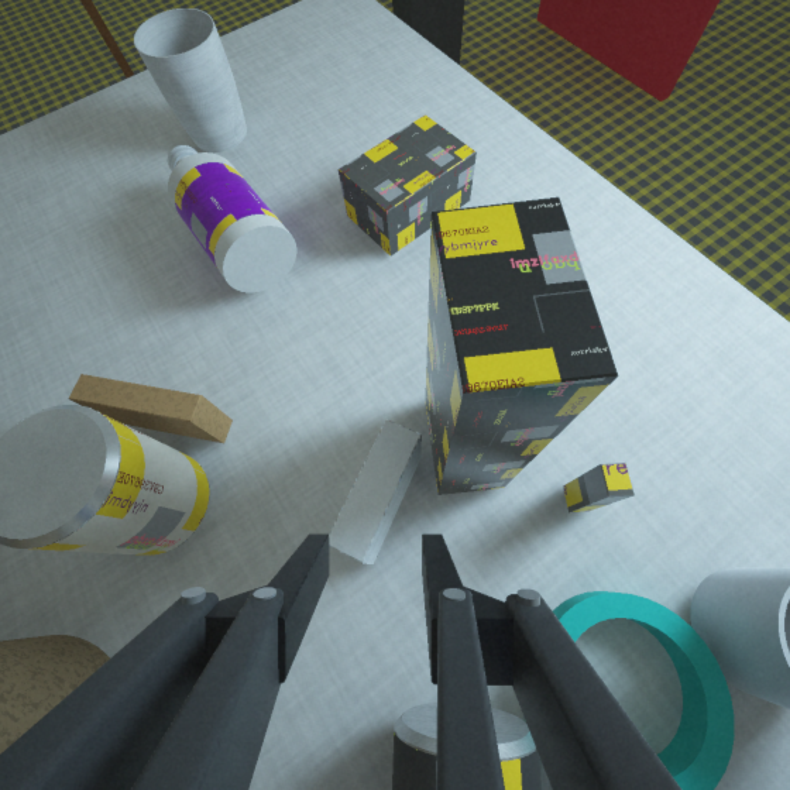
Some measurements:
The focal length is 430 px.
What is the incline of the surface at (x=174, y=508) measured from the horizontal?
Roughly 90 deg.
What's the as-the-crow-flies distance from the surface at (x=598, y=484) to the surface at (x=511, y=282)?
Roughly 15.7 cm.
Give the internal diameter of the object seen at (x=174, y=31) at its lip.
Roughly 7.0 cm.
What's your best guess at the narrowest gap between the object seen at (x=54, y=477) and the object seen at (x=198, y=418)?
Roughly 1.4 cm.
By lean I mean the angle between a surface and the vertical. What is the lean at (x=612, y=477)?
Roughly 88 deg.
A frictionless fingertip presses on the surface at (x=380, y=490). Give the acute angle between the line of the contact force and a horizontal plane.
Roughly 90 deg.
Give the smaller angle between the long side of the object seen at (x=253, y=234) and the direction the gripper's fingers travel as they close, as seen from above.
Roughly 53 deg.
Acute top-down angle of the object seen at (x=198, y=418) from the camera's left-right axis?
Roughly 11 deg.
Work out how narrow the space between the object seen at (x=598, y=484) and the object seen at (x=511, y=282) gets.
Roughly 4.2 cm.
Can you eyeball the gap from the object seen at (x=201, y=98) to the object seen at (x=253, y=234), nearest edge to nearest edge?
Roughly 4.0 cm.
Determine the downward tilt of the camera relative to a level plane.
Roughly 68 deg.
